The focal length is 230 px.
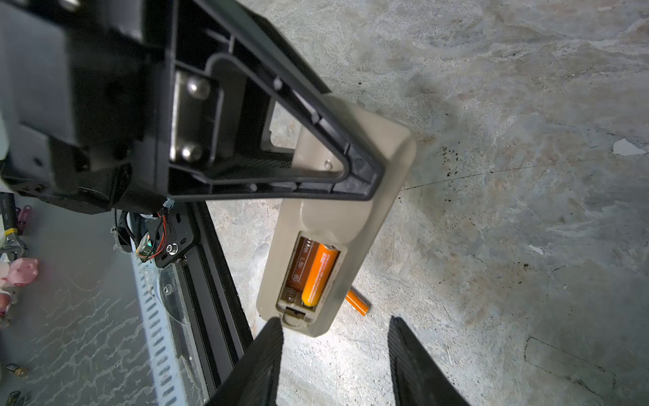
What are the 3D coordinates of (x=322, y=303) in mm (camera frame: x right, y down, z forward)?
(-6, 54, 126)

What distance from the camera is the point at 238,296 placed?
276mm

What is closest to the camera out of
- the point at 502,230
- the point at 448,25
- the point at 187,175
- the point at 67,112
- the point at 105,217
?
the point at 67,112

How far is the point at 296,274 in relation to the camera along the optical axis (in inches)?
4.93

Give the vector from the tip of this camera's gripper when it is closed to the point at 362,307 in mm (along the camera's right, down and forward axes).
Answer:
(29, 48, 128)

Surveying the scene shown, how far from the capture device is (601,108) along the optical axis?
21.0 centimetres

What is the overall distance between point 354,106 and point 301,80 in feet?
0.074

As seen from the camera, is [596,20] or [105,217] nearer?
[596,20]

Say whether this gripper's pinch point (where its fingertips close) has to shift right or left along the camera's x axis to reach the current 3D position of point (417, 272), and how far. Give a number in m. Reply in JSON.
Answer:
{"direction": "right", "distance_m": 0.082}

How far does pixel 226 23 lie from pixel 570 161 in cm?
28.5

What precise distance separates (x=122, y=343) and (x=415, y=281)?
1.272 feet

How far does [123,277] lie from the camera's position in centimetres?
33.5

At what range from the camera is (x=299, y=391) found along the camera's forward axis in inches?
9.00

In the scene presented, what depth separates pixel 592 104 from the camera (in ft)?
0.700

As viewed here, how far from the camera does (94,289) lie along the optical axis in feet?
1.142

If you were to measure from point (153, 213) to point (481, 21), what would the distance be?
48.8 centimetres

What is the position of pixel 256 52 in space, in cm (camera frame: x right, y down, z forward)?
(-2.3, -4.0, 6.6)

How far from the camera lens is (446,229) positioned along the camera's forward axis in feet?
0.738

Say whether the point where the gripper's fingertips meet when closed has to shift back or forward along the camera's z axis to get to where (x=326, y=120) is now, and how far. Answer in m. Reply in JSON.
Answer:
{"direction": "back", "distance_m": 0.017}

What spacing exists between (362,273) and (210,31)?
8.58 inches

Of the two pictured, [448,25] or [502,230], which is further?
[448,25]

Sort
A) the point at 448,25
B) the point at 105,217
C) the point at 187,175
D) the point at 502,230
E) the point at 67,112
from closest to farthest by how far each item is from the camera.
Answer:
the point at 67,112, the point at 187,175, the point at 502,230, the point at 448,25, the point at 105,217

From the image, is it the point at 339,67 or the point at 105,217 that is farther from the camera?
the point at 105,217

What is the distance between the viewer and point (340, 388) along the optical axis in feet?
0.716

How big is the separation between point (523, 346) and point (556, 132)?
0.604 feet

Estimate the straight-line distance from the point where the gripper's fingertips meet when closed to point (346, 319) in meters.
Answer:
0.152

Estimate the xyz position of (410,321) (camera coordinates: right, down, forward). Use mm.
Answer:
(72, 107, 215)
